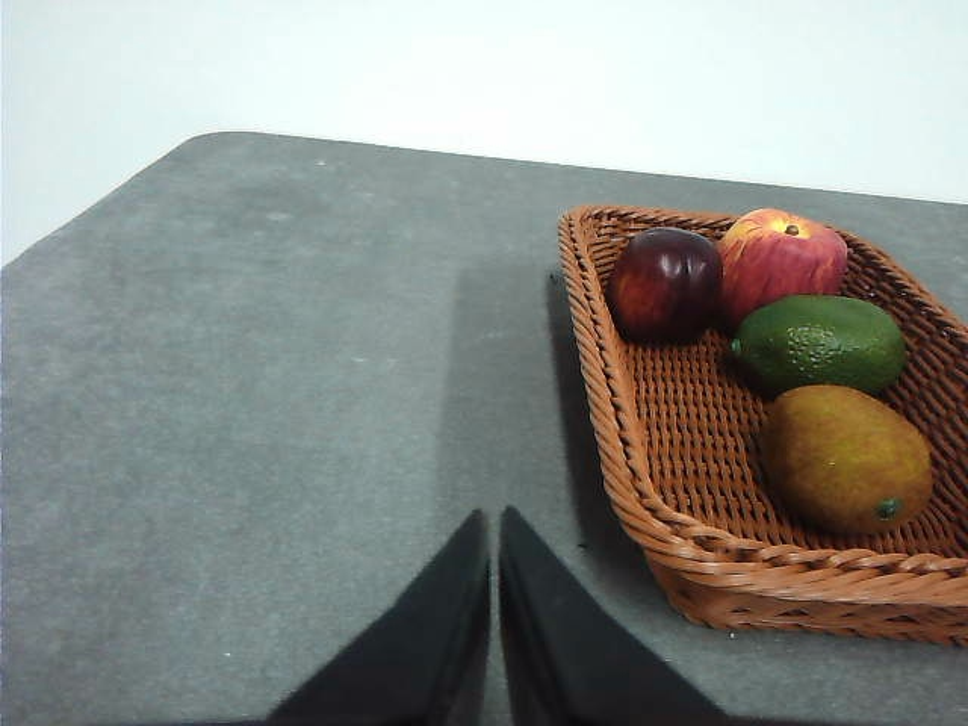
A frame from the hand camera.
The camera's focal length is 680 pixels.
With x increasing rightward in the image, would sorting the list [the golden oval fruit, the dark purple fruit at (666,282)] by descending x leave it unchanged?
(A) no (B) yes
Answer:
B
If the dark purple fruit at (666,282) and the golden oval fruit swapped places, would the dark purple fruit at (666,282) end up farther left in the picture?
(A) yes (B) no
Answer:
B
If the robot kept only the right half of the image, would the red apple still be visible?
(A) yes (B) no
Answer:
A
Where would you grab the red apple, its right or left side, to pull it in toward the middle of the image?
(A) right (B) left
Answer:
B
